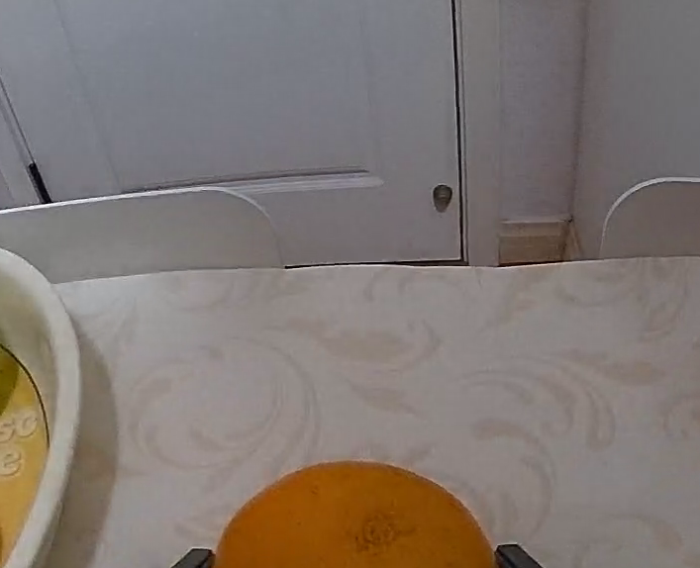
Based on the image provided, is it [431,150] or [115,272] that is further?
[431,150]

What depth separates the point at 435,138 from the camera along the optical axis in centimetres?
118.5

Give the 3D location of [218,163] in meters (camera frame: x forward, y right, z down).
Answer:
(1.243, -0.224, -0.209)

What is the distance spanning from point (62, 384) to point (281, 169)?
1095mm

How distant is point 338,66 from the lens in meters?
1.106

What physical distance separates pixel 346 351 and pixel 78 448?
0.273ft

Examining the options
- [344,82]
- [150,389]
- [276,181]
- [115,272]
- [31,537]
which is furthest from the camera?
[276,181]

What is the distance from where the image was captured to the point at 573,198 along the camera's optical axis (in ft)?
4.021

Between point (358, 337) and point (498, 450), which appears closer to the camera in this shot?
point (498, 450)

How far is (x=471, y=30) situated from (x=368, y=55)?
16.0 centimetres

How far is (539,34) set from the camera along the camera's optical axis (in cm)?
104.1

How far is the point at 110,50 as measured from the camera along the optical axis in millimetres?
1096

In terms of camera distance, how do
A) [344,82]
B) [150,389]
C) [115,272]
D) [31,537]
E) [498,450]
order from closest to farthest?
[31,537] < [498,450] < [150,389] < [115,272] < [344,82]

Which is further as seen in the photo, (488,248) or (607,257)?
(488,248)

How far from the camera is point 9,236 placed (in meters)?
0.235

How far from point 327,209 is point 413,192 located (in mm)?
155

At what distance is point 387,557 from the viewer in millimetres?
117

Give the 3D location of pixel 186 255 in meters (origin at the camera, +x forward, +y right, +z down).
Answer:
(0.239, -0.053, -0.010)

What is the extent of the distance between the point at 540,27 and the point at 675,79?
436mm

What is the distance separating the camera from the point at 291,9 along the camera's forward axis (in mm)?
1043

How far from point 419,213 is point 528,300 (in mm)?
1079

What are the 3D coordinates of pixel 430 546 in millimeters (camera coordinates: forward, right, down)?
(120, 14, 45)

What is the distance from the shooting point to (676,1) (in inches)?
23.85
